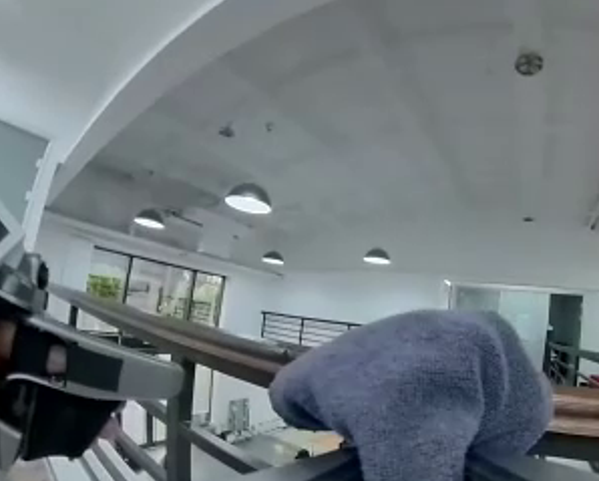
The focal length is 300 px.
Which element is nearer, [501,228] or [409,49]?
[409,49]

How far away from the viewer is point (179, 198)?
7.02m

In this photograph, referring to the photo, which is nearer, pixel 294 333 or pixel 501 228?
pixel 501 228

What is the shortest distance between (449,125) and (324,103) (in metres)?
1.61

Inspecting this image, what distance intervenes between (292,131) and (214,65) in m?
1.50

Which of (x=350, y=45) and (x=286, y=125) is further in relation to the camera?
(x=286, y=125)

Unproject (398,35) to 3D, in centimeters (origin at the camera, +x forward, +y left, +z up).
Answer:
(261.7, -78.9, 199.4)

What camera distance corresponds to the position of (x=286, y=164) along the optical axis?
222.72 inches

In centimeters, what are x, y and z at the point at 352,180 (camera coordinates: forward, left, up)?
(575.3, -95.5, 114.9)

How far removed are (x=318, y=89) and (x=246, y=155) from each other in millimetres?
2294

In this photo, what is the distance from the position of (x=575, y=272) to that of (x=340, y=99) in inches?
209.06

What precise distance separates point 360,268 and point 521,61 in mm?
6094

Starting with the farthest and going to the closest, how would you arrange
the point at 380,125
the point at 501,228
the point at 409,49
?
the point at 501,228
the point at 380,125
the point at 409,49

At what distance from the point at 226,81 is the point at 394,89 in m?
2.05

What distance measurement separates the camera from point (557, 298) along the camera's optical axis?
5.65 metres

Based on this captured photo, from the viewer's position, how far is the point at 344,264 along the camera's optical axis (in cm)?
756.1

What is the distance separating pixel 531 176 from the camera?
12.508ft

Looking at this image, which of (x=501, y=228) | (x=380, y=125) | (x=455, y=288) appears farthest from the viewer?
(x=455, y=288)

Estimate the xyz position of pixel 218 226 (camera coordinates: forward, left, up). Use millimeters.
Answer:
(6677, 1686, 304)

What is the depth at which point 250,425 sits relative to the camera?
8.53 metres

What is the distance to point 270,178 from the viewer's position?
6305 mm

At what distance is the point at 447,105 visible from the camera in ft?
10.62

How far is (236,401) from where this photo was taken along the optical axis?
27.242 ft
